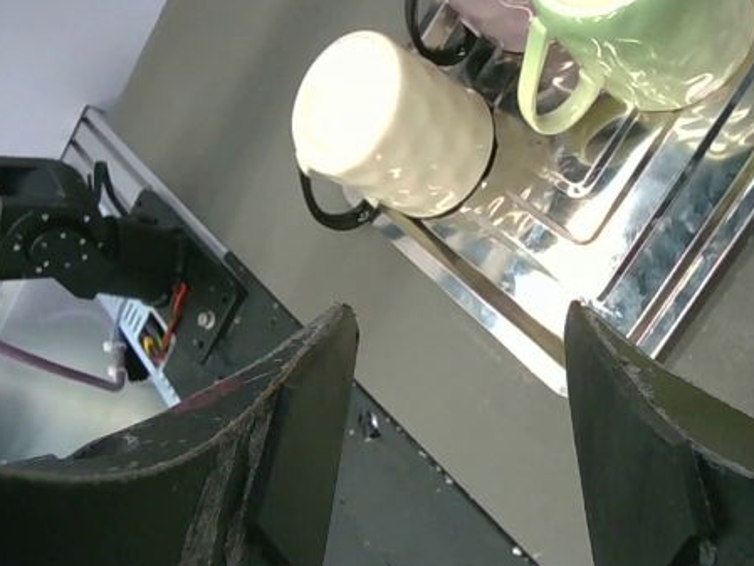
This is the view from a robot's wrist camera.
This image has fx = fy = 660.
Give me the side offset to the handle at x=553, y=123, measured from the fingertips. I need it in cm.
4.5 cm to the right
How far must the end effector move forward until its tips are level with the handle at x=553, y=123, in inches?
7.6 in
